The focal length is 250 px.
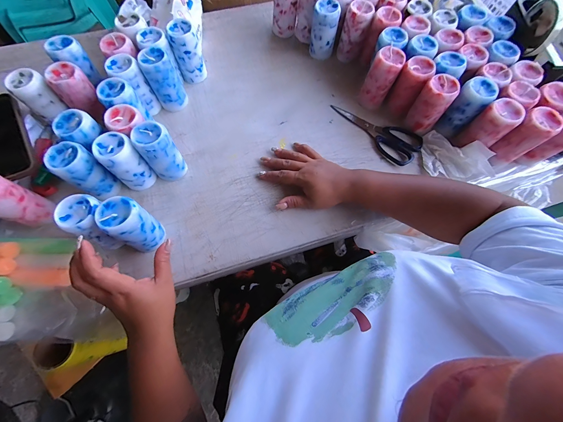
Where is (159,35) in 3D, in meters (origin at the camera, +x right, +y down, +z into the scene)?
(-0.212, -0.305, 0.427)

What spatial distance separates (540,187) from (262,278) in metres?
0.564

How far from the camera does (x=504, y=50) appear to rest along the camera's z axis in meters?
0.418

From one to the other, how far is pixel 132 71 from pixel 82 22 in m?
1.042

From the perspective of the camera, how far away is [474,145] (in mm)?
417

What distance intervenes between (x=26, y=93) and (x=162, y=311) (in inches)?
15.86

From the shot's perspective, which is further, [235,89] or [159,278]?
[235,89]

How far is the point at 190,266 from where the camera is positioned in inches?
14.88

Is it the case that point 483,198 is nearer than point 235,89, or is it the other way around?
point 483,198

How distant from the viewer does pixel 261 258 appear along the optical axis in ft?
1.277

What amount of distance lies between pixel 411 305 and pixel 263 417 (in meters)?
0.155

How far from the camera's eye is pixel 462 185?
34.0 cm

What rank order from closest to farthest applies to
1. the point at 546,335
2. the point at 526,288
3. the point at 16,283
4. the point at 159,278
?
the point at 546,335, the point at 526,288, the point at 159,278, the point at 16,283

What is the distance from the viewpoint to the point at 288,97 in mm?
506

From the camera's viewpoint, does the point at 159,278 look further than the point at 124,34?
No

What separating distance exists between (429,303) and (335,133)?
34.3cm

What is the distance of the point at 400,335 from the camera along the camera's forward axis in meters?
0.206

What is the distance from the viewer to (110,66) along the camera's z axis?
0.396 m

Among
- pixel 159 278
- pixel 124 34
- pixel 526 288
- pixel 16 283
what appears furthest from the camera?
pixel 124 34

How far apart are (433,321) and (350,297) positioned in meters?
0.078

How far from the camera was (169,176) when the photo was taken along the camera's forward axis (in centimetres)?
41.7

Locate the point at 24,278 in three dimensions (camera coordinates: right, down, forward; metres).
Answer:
(-0.368, 0.096, 0.353)

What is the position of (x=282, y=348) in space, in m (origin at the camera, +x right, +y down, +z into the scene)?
(0.001, 0.131, 0.236)
